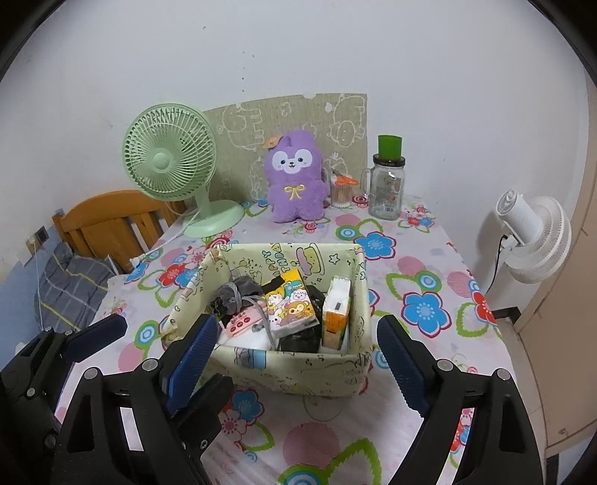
What's the z-distance of the green desk fan seen at (x=170, y=164) from the camera? Answer: 14.3 in
Which is further off, the orange-and-white pack seen at (x=335, y=313) or the fabric storage box seen at (x=261, y=367)? Answer: the orange-and-white pack
What depth does the camera see the cartoon-printed tissue pack seen at (x=293, y=305) at? Answer: 9.6 in
Need to know the nearer one: the flowered tablecloth seen at (x=421, y=261) or the pink packet seen at (x=243, y=321). Answer: the pink packet
What is the Euclidean distance between the flowered tablecloth seen at (x=421, y=261) and the grey drawstring pouch seen at (x=234, y=294)? Answer: 12.6 in
Would pixel (x=349, y=109) be more than 13 in from the camera in this shot? Answer: yes
